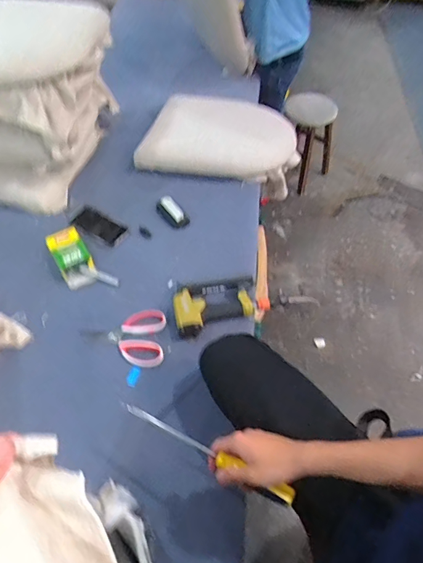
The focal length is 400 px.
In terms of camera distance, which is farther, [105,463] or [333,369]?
[333,369]

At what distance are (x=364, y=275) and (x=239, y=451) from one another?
1.48 metres

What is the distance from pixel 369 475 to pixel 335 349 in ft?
4.06

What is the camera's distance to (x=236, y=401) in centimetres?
64.6

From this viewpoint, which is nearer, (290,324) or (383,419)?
(383,419)

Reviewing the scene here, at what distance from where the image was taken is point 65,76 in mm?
993

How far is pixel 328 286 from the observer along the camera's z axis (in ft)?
6.00

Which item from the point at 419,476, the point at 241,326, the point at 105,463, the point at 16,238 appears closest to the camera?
the point at 419,476

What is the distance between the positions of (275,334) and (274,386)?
1.06 metres

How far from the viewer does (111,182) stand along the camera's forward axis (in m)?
1.21

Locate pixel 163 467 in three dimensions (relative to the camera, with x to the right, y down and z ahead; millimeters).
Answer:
(-85, 328, 701)

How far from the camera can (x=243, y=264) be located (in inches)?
43.11

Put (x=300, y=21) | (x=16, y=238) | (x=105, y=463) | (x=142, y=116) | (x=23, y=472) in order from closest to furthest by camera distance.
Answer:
(x=23, y=472), (x=105, y=463), (x=16, y=238), (x=142, y=116), (x=300, y=21)

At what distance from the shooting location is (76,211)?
1.10 meters

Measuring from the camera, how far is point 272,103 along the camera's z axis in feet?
6.76

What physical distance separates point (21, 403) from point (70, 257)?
1.129ft

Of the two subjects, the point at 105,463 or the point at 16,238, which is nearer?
the point at 105,463

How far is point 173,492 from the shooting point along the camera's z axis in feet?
2.21

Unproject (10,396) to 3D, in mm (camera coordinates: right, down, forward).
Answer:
(-390, 225, 774)

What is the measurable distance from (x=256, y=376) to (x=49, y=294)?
0.54 meters

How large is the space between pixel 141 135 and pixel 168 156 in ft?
0.77

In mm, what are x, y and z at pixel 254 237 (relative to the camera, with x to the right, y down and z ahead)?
(123, -127, 1145)

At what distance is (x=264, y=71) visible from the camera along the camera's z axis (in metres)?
1.78
